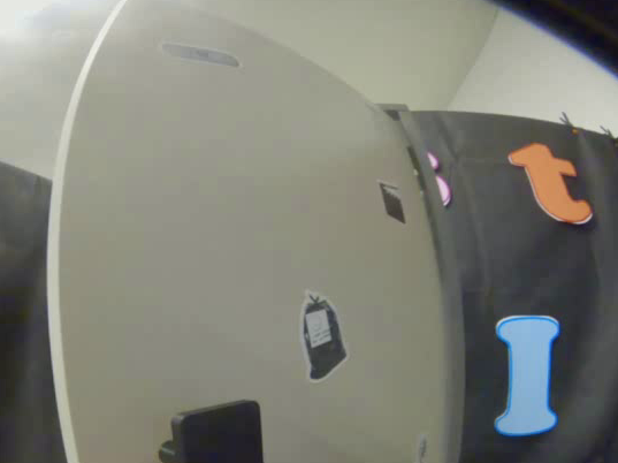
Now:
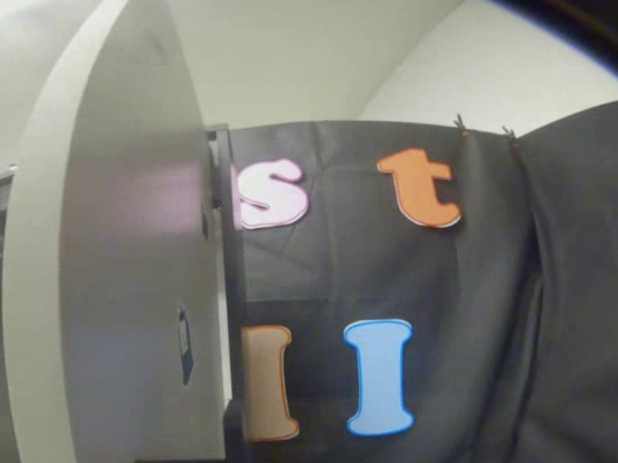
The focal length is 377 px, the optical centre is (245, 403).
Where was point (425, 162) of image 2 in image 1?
[550, 158]
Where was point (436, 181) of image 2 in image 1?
[564, 177]
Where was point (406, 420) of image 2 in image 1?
[550, 421]
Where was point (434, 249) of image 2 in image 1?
[573, 245]
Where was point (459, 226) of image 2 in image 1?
[592, 223]
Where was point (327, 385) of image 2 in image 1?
[477, 382]
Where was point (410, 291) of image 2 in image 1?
[556, 288]
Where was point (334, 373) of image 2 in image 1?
[485, 370]
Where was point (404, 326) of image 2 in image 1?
[552, 323]
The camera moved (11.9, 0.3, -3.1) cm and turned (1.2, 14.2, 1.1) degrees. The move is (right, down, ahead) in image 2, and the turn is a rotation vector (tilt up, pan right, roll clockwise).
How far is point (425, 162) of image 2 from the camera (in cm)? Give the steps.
In image 1: (550, 158)
Lens distortion: too large to triangulate
Depth ≈ 56.5 cm
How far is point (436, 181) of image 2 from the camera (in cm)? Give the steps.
In image 1: (564, 177)
Lens distortion: too large to triangulate
Depth ≈ 57.3 cm
